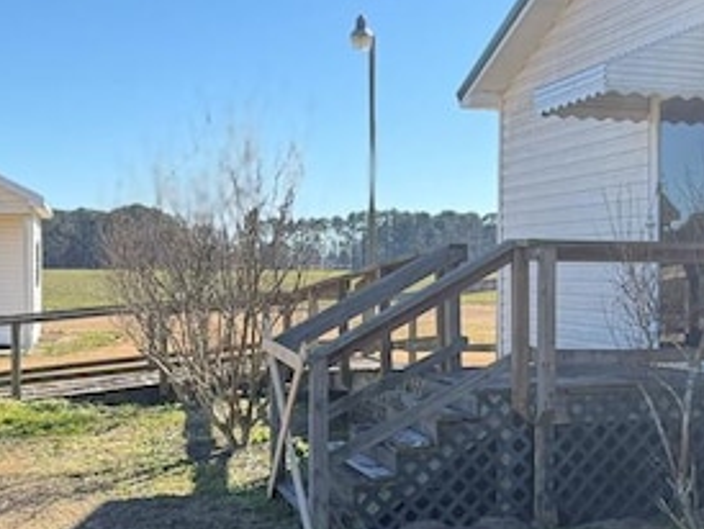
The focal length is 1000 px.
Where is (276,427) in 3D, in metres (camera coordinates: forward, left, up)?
(7.40, 0.53, -1.19)

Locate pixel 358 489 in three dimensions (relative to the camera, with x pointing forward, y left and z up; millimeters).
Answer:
(6011, -49, -1349)

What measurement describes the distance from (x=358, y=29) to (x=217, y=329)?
5899 mm

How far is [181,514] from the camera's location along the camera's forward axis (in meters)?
6.90

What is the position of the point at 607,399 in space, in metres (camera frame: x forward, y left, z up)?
(6.13, -1.61, -0.86)

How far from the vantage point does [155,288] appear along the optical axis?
10.5 meters

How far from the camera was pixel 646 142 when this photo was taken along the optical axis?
25.7 ft

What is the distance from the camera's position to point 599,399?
6128 mm

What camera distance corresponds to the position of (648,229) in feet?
25.1

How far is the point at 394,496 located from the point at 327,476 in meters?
0.45

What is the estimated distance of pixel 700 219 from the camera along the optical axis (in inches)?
279

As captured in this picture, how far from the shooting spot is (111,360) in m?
14.7

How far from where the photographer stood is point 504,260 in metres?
5.94

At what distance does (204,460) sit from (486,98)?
16.0 feet

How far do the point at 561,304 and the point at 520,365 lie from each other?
334 centimetres

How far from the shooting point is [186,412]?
40.0 feet
